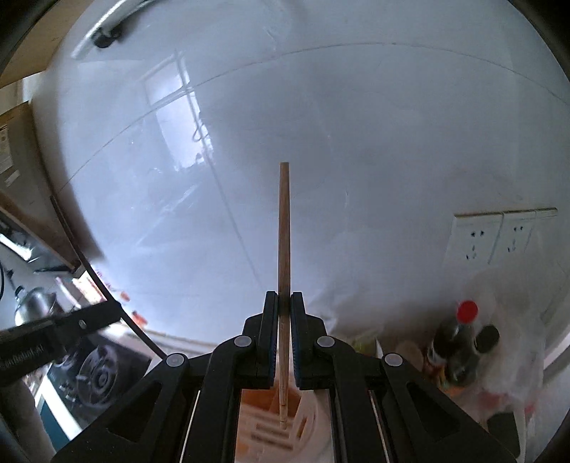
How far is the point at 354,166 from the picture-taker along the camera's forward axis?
202 mm

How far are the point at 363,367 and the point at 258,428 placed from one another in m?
0.227

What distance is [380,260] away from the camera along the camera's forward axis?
26.4 centimetres

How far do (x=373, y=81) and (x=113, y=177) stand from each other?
13.74 inches

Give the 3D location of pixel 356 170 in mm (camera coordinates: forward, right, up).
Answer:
(203, 67, 69)

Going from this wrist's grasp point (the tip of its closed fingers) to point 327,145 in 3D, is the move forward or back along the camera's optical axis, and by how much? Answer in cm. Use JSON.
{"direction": "forward", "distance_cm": 6.4}

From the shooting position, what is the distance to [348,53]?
137 mm

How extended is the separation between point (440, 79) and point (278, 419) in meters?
0.407

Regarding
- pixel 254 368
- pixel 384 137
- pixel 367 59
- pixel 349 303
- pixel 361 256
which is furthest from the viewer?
pixel 349 303

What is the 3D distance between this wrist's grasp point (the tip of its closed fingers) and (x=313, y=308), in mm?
221

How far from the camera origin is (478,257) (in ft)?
0.766

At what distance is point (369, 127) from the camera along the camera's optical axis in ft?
0.579

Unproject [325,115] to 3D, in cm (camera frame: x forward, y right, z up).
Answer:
(17.7, 3.4, 11.3)

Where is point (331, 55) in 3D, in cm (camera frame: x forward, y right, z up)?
(14.1, 3.8, 16.1)

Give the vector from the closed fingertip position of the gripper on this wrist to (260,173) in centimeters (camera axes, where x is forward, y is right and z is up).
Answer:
(9.0, -2.9, 10.5)

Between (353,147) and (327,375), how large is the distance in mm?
189

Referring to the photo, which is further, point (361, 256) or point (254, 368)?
point (361, 256)

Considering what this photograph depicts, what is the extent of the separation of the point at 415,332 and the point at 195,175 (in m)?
0.443

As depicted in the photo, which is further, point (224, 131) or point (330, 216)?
point (330, 216)

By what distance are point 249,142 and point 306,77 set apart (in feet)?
0.279

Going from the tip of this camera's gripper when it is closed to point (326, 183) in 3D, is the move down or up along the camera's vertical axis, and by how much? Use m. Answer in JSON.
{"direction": "up", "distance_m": 0.094}

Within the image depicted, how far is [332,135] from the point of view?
0.187 m

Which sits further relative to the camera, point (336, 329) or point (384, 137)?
point (336, 329)

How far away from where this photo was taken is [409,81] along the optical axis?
0.141 m

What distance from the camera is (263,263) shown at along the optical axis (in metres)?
0.293

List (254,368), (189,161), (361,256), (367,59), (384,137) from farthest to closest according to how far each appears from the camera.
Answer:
(361,256)
(189,161)
(384,137)
(367,59)
(254,368)

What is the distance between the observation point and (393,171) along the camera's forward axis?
197 millimetres
